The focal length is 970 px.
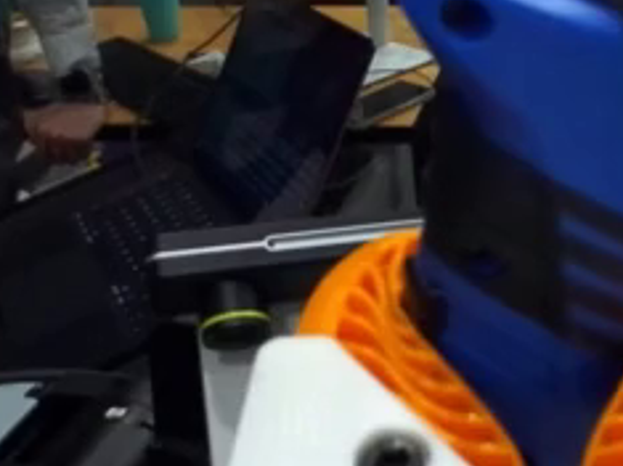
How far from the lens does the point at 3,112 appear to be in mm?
1368

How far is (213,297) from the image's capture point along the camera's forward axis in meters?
0.279

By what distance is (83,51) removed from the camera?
4.358 feet

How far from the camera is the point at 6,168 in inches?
54.09

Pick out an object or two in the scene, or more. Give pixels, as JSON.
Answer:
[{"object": "screwdriver", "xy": [544, 213]}]

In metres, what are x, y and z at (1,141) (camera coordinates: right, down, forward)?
(-0.390, -0.120, 1.365)

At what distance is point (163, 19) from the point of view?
1.737 m

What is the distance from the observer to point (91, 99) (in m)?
1.362

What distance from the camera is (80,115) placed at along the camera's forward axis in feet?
4.456

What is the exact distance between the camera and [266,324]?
0.905ft

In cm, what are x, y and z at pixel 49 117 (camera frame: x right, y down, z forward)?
(-33.1, -15.1, 135.5)
